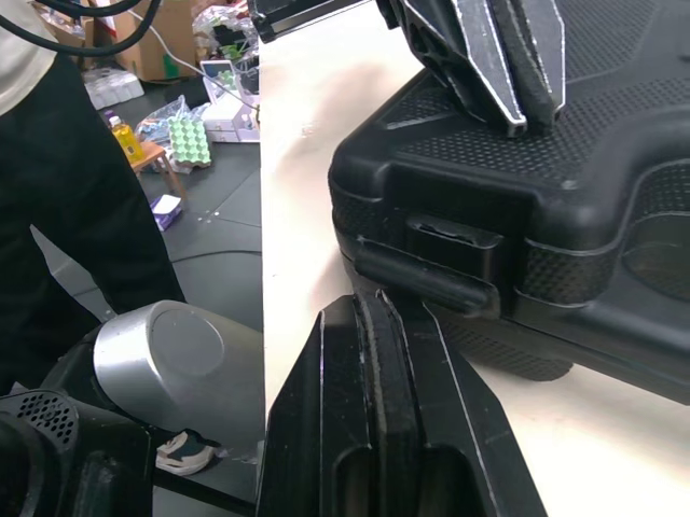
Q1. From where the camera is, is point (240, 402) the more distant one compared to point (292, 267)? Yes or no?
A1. Yes.

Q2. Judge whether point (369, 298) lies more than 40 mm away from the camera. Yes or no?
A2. Yes.

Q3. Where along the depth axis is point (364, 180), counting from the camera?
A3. 89 mm.

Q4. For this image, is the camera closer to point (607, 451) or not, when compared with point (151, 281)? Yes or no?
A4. Yes.

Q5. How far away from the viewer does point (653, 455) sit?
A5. 87 mm.

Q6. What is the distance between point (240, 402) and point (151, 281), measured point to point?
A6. 557 mm.

